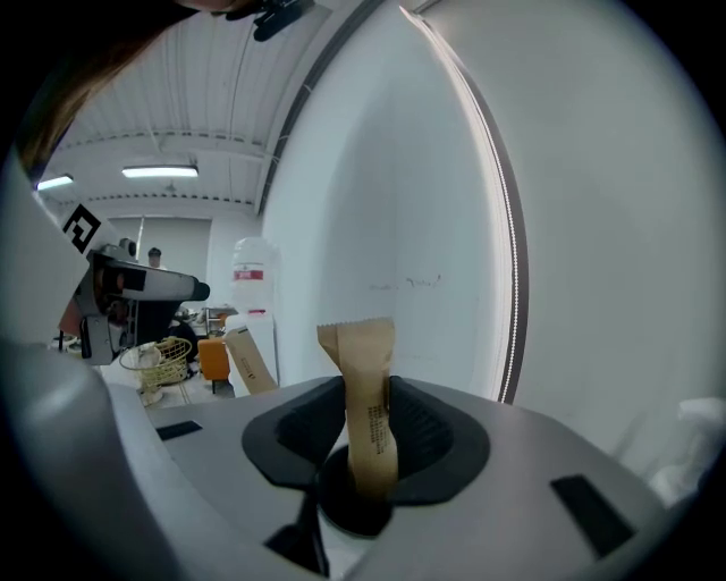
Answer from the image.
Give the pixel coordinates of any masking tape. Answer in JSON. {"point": null}
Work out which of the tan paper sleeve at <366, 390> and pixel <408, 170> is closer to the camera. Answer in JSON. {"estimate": "tan paper sleeve at <366, 390>"}
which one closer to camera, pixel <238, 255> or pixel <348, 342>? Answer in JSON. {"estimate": "pixel <348, 342>"}
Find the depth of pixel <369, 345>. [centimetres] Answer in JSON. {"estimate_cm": 10.3}
